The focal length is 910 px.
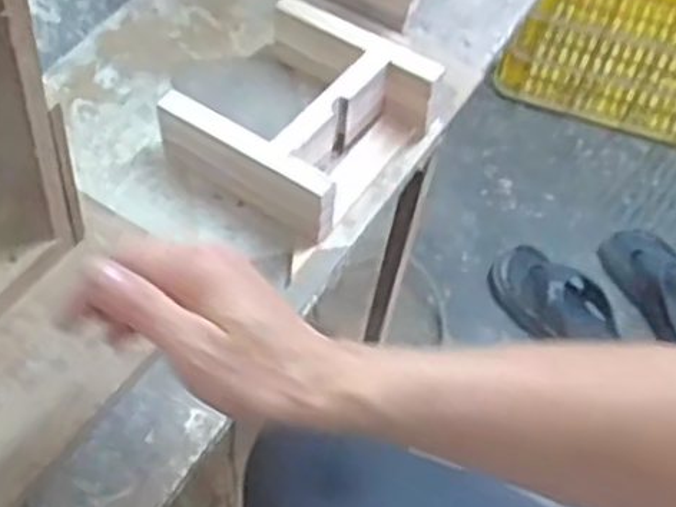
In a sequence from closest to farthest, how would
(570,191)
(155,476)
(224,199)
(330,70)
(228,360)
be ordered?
(228,360), (155,476), (224,199), (330,70), (570,191)

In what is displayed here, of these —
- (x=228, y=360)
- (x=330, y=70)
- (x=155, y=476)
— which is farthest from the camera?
(x=330, y=70)

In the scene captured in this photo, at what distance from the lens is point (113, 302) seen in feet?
1.373

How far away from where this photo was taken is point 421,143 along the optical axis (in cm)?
74.8

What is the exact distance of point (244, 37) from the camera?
802 mm

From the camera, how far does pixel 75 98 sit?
0.743 meters

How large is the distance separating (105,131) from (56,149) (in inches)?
6.39

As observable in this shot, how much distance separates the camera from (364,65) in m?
0.707

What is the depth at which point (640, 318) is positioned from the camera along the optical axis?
1479 mm

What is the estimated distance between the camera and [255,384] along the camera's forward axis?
0.419 m

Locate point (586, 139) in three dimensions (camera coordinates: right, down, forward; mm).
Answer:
(437, -202, 1696)

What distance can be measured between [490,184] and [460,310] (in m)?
0.288

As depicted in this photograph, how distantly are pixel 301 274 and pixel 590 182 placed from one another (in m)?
1.112

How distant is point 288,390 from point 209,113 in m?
0.300

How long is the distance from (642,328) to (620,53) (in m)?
0.499

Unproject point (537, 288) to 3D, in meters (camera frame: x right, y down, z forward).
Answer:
(0.302, 0.055, 1.441)

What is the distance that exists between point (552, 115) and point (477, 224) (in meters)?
0.293

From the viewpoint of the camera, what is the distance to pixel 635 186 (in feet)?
5.477

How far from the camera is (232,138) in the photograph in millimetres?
654

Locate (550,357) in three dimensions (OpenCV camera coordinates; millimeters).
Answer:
(103, 51, 459)

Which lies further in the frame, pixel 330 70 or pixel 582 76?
pixel 582 76

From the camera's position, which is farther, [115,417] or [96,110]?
[96,110]

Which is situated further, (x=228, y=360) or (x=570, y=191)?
(x=570, y=191)
